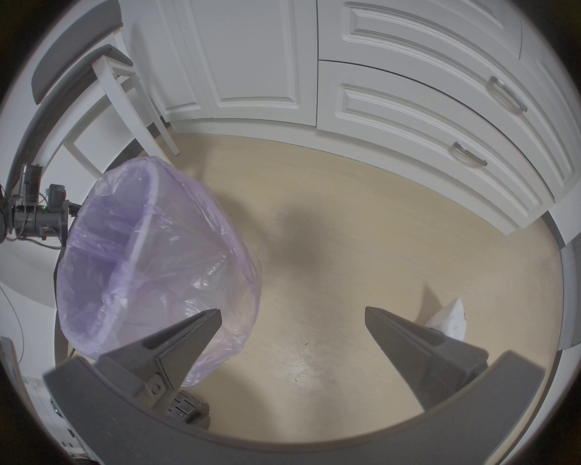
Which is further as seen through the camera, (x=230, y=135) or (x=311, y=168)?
(x=230, y=135)

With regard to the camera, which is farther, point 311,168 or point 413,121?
point 311,168

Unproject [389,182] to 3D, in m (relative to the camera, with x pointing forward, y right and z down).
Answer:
(0.391, 0.284, -0.142)

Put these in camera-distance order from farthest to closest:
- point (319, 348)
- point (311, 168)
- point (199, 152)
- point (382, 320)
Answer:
point (199, 152) > point (311, 168) > point (319, 348) > point (382, 320)

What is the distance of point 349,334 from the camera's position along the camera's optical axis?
0.247 m

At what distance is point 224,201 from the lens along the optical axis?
1.324ft

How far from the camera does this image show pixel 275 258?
1.066 feet

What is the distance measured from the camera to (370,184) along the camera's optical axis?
391 millimetres

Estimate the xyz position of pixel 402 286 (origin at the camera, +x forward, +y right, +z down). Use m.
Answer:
(0.273, 0.233, 0.112)

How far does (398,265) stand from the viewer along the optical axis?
0.964 ft

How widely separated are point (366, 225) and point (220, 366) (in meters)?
0.431

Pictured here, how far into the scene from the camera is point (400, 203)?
1.178ft

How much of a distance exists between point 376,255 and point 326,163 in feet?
0.967

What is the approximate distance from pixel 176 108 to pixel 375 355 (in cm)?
104.9

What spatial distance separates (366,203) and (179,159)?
2.311ft

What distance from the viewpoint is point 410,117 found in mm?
245

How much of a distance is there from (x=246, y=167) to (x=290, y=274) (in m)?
0.347

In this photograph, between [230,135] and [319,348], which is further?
[230,135]

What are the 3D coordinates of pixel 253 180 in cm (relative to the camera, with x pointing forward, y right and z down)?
(42.7, -10.5, -14.6)

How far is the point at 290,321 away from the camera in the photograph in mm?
269

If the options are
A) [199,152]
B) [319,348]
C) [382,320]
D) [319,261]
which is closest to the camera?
[382,320]

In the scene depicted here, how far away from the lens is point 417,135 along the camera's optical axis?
0.270 metres

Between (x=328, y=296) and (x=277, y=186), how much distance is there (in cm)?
29.9
